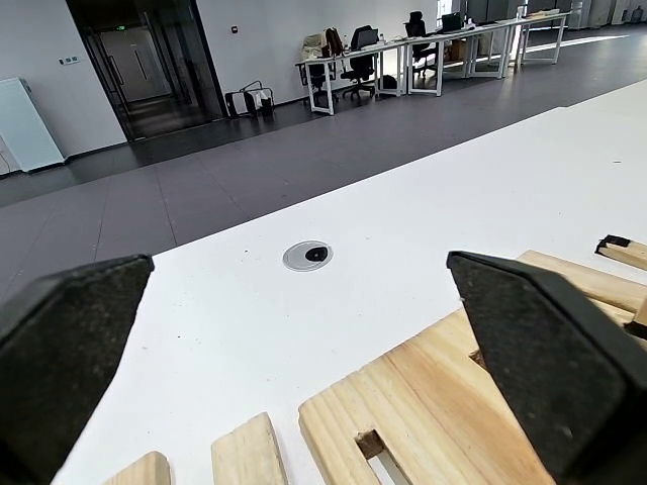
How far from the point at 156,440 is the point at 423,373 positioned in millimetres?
187

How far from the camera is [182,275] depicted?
38.3cm

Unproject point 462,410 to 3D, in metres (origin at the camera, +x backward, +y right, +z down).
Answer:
(-0.174, 0.080, 0.088)

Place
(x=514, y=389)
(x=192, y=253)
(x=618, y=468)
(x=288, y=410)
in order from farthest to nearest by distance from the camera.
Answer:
1. (x=192, y=253)
2. (x=288, y=410)
3. (x=514, y=389)
4. (x=618, y=468)

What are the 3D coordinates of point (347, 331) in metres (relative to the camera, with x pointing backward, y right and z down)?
(-0.273, 0.023, 0.068)

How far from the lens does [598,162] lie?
486mm

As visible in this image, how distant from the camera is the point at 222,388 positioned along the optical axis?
24.0cm

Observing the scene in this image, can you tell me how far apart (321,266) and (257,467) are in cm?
21.7

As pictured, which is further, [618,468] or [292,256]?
[292,256]

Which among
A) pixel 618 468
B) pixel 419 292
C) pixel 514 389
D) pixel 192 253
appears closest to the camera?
pixel 618 468

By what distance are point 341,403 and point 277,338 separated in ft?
0.340

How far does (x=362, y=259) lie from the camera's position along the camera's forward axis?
36.2 cm

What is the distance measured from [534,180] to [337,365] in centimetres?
43.7

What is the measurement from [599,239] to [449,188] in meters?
0.208

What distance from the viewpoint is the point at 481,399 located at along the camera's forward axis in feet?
0.583

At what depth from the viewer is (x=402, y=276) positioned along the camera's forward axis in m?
0.327

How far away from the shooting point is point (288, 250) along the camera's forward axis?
40.1cm

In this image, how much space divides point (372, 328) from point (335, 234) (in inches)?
6.97

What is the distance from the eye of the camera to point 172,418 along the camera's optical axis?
22.4 centimetres

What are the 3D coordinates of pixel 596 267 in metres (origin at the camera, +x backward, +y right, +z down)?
(-0.293, 0.265, 0.011)

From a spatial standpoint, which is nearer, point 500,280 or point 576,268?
point 500,280

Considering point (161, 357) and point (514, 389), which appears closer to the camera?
point (514, 389)

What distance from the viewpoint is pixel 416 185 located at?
0.516 metres
